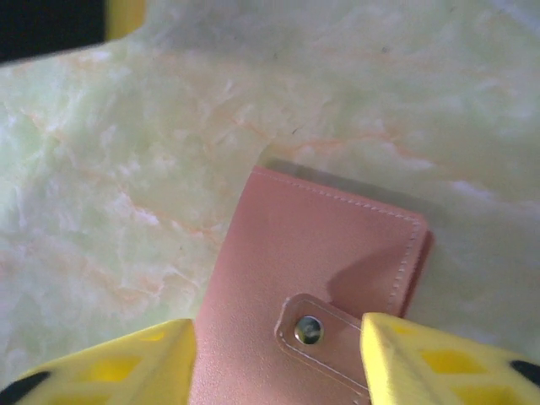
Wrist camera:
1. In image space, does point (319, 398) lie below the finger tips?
yes
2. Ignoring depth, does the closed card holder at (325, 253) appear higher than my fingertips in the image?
yes
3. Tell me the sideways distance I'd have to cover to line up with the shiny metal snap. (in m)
0.011 right
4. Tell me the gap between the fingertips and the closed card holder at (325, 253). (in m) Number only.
0.041
